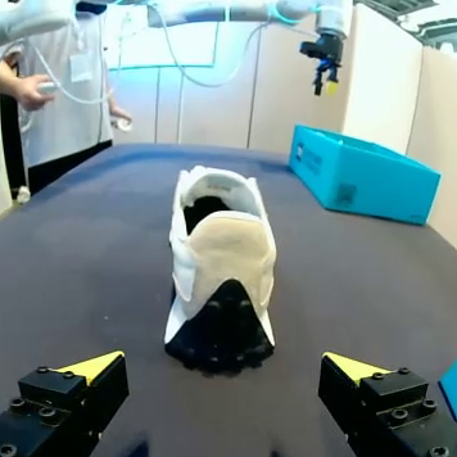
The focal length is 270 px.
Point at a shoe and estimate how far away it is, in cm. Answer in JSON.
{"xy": [220, 327], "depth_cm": 18.0}
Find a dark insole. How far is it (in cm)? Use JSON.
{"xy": [204, 206], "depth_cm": 24.9}
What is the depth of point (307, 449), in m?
0.15
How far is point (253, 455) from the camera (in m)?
0.15
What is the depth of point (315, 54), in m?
0.55
